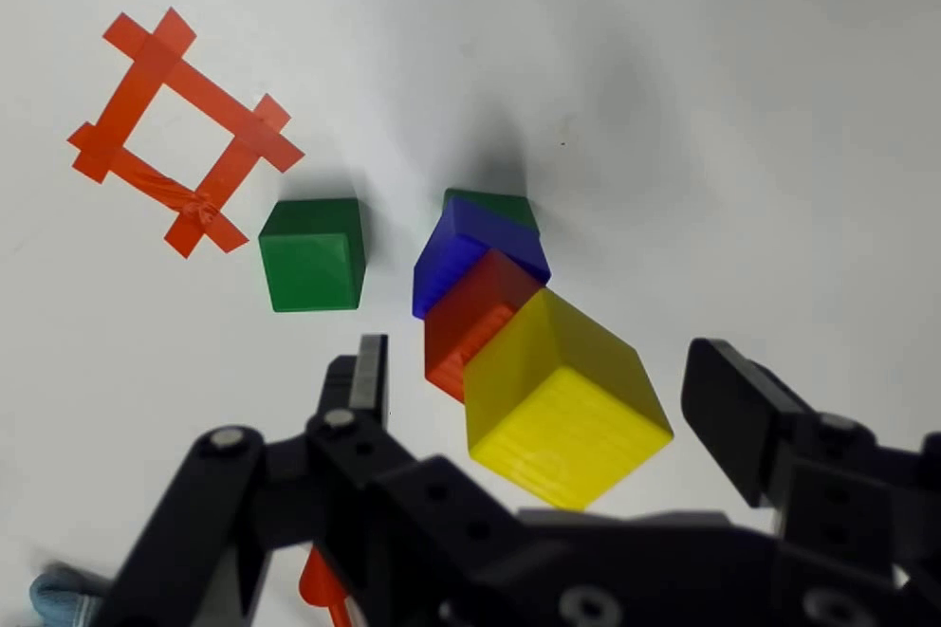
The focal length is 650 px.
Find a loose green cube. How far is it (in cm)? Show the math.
Position in the image: (313, 262)
Opposite edges: (310, 198), (315, 311)
Size in pixels = √((315 − 310)² + (311 − 198)²) = 113 px
Real size ≈ 6.7 cm
Distance = focal length × real size ÷ size in pixels = 650 × 6.7 ÷ 113 = 38.5 cm
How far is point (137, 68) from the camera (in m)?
0.35
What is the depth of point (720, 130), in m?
0.36
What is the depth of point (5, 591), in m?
0.59
